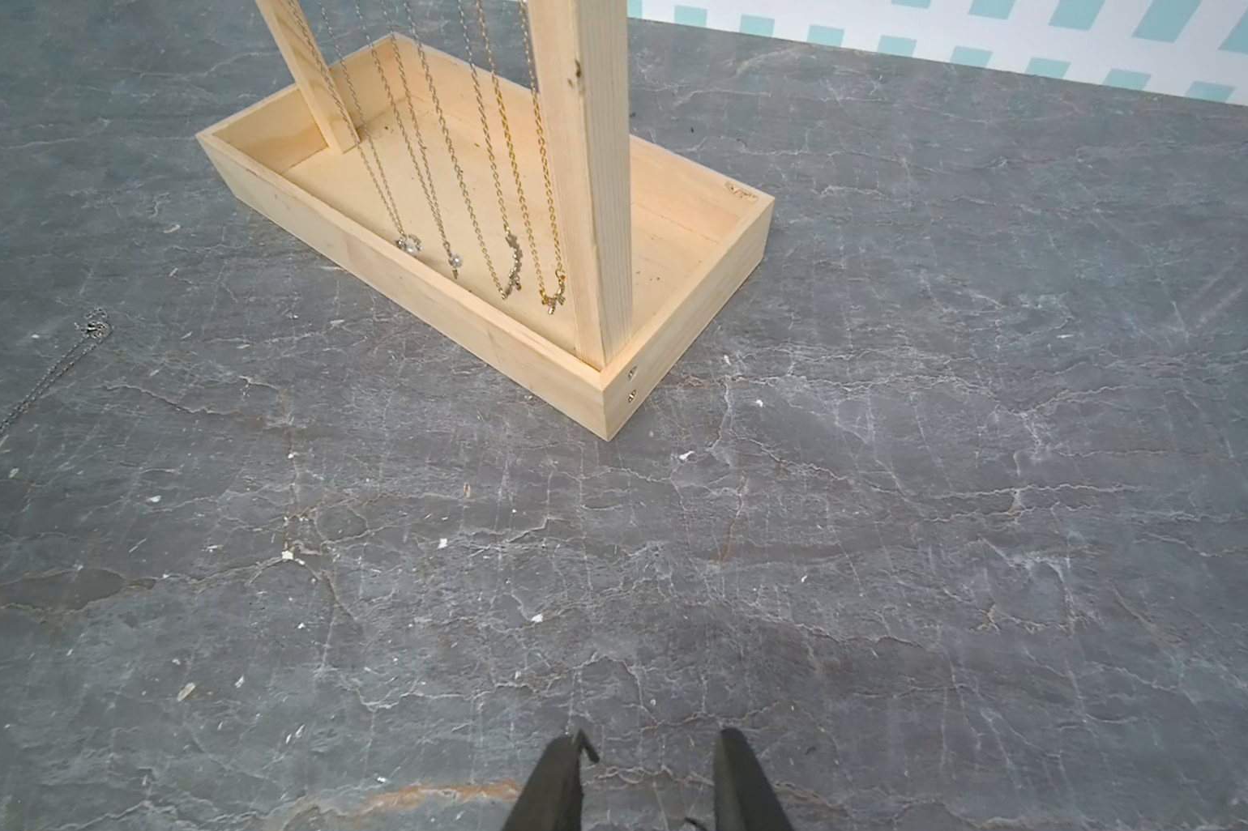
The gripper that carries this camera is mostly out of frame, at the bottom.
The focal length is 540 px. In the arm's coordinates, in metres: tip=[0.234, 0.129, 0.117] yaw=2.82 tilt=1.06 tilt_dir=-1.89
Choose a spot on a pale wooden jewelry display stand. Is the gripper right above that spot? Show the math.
Pale wooden jewelry display stand: at (660, 224)
Where the gripper would land: (649, 822)
Error right in the image ~ 0.007 m
Error up in the image ~ 0.296 m
Image right, in the arm's axes = (cos(yaw), sin(yaw)) = (cos(2.82), sin(2.82)) = (-0.949, 0.316)
Image up, in the arm's axes = (-sin(yaw), cos(yaw)) = (-0.316, -0.949)
Move = error right * image right + error up * image up = 0.007 * (-0.949, 0.316) + 0.296 * (-0.316, -0.949) = (-0.100, -0.279) m
Goal = tip + move = (0.234, 0.129) + (-0.100, -0.279) = (0.134, -0.150) m
Distance to move = sqrt((-0.100)**2 + (-0.279)**2) = 0.296 m
Lined up (within 0.02 m)? 0.296 >= 0.02, so no
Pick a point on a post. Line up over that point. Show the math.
Post: at (596, 133)
Where the gripper would land: (649, 822)
Error right in the image ~ -0.017 m
Error up in the image ~ 0.164 m
Image right, in the arm's axes = (cos(yaw), sin(yaw)) = (cos(2.82), sin(2.82)) = (-0.949, 0.316)
Image up, in the arm's axes = (-sin(yaw), cos(yaw)) = (-0.316, -0.949)
Move = error right * image right + error up * image up = -0.017 * (-0.949, 0.316) + 0.164 * (-0.316, -0.949) = (-0.036, -0.161) m
Goal = tip + move = (0.234, 0.129) + (-0.036, -0.161) = (0.198, -0.032) m
Distance to move = sqrt((-0.036)**2 + (-0.161)**2) = 0.165 m
Lined up already (within 0.02 m)? 0.165 >= 0.02, so no
